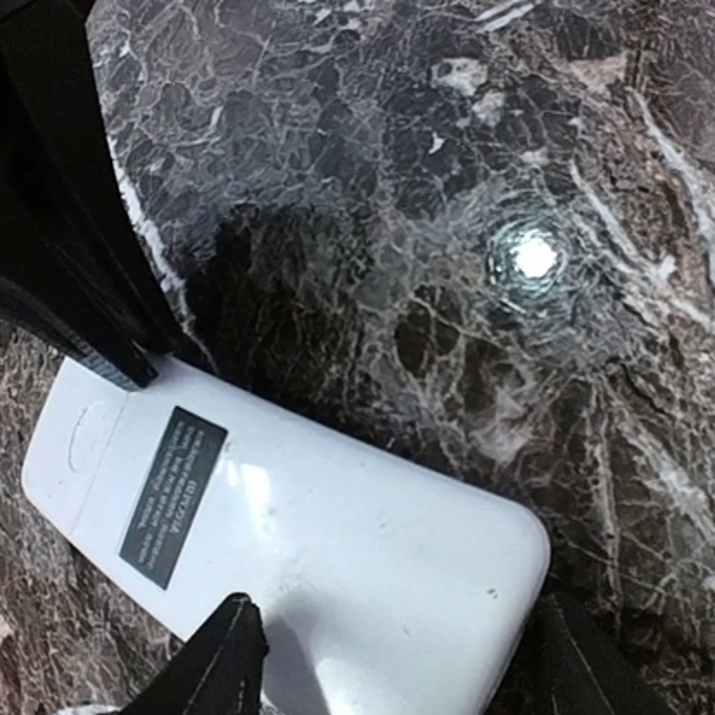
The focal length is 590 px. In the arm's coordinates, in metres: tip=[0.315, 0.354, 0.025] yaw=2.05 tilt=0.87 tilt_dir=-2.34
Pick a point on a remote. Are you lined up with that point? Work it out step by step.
Remote: at (310, 556)
Spot straight below the gripper: (400, 624)
Error right in the image ~ -0.015 m
Error up in the image ~ 0.012 m
Image right, in the arm's axes = (cos(yaw), sin(yaw)) = (cos(2.05), sin(2.05)) = (-0.461, 0.887)
Image up, in the arm's axes = (-sin(yaw), cos(yaw)) = (-0.887, -0.461)
Move = error right * image right + error up * image up = -0.015 * (-0.461, 0.887) + 0.012 * (-0.887, -0.461) = (-0.004, -0.019) m
New position = tip + move = (0.315, 0.354) + (-0.004, -0.019) = (0.311, 0.335) m
Length of the move = sqrt((-0.004)**2 + (-0.019)**2) = 0.019 m
Lined up (within 0.02 m)? 0.019 < 0.02, so yes
